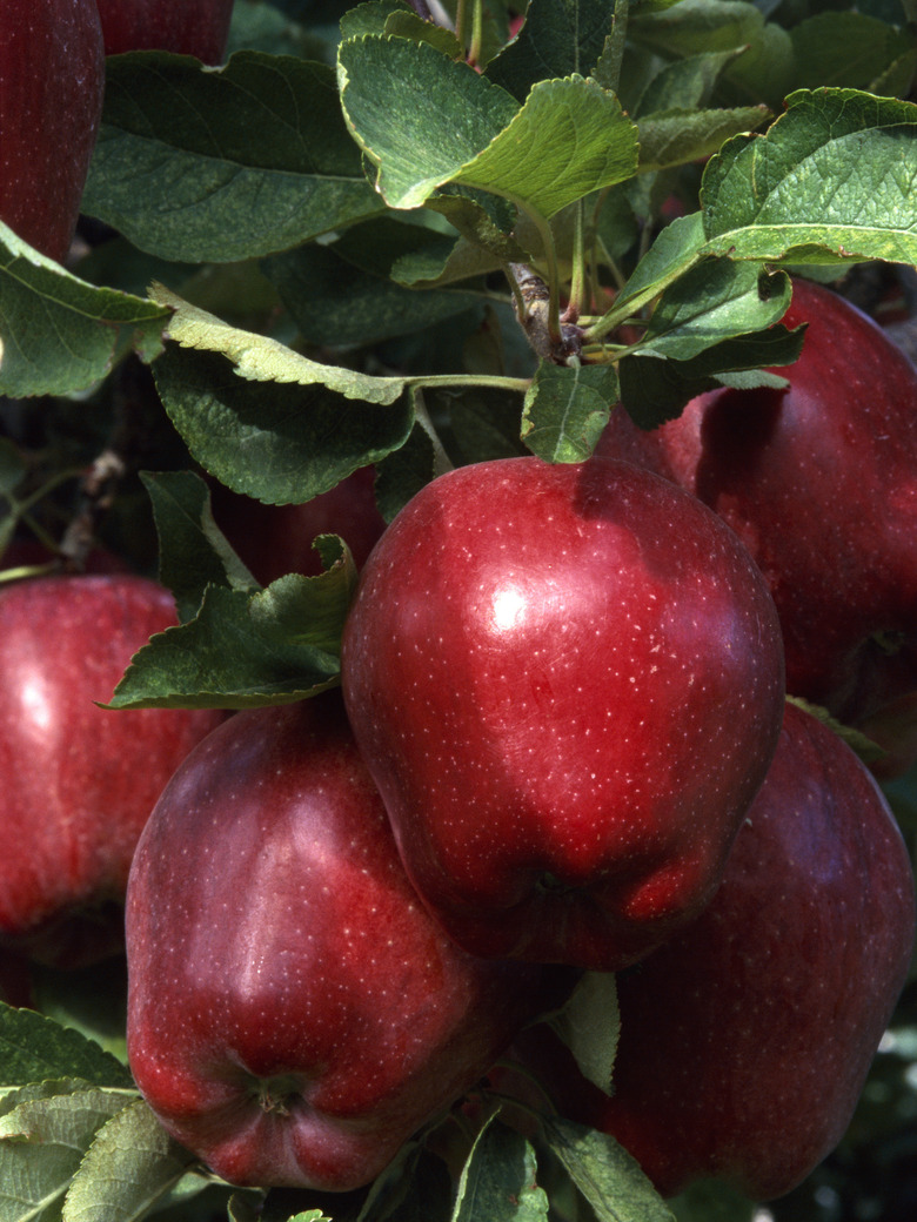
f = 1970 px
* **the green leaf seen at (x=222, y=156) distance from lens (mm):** 382
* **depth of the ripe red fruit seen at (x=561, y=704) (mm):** 306
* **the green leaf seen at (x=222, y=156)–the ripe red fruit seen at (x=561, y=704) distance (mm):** 142
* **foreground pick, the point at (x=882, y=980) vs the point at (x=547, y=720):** point at (x=547, y=720)
